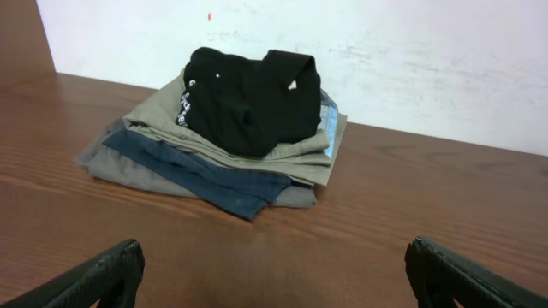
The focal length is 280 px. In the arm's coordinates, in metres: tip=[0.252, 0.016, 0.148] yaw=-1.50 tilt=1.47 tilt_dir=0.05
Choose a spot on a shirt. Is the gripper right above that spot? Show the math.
Shirt: pixel (253, 97)
Spot straight below the gripper: below the image
Offset right in the image: about -0.022 m
Offset up in the image: about 0.301 m
Image right, in the arm's axes = (cos(yaw), sin(yaw)) = (cos(-1.50), sin(-1.50)) = (0.071, -0.997)
Image up, in the arm's axes = (-sin(yaw), cos(yaw)) = (0.997, 0.071)
Move = offset right * image right + offset up * image up = -0.022 * (0.071, -0.997) + 0.301 * (0.997, 0.071) = (0.299, 0.043) m
New position = tip + move = (0.252, 0.016) + (0.299, 0.043) = (0.551, 0.059) m
Distance to move = sqrt(0.299^2 + 0.043^2) = 0.302 m
Lined up (within 0.02 m)? 0.302 >= 0.02, so no
